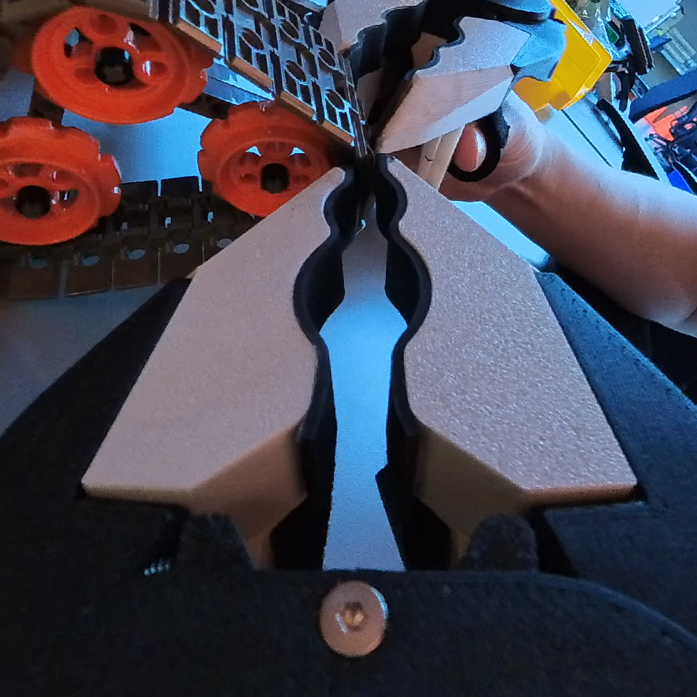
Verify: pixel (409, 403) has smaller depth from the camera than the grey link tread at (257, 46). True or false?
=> True.
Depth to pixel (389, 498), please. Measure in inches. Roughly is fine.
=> 8 inches, roughly.
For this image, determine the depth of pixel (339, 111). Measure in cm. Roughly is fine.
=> 13 centimeters.
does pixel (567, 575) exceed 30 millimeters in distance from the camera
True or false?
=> True.
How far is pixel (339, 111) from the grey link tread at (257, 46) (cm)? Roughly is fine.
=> Somewhere around 2 centimeters.
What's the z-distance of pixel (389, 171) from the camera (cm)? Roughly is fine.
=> Roughly 12 centimeters.
